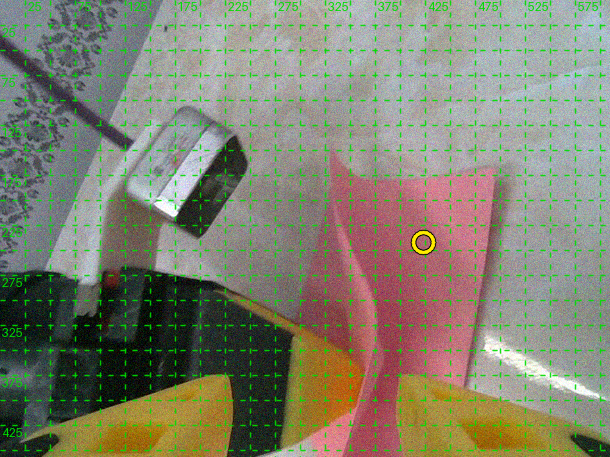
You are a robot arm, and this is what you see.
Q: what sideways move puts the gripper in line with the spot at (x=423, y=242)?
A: Something like 1.9 in to the right.
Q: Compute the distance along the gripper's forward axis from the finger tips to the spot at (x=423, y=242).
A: The spot at (x=423, y=242): 3.4 in.
